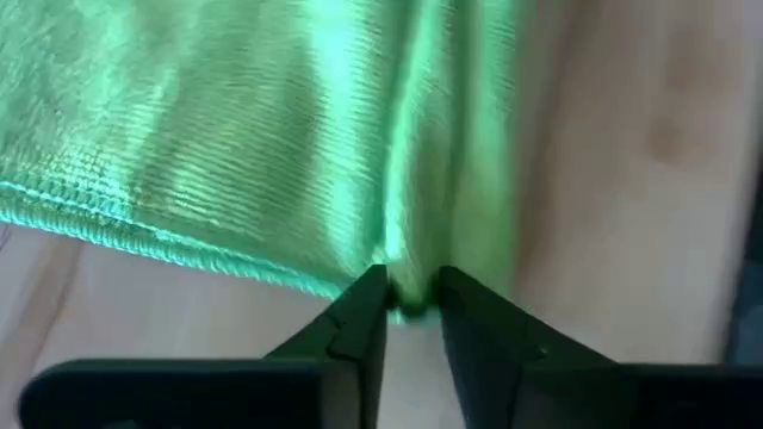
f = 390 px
the green towel at (264, 138) offset from fingertips (m) ... 0.046 left, 0.038 up, 0.018 forward
